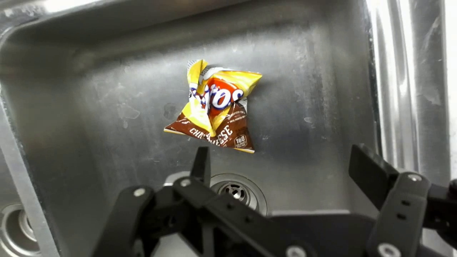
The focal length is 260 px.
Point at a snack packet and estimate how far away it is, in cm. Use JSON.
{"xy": [211, 120], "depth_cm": 32.5}
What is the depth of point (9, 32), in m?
0.253
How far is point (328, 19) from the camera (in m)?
0.308
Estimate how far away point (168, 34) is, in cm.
34.3
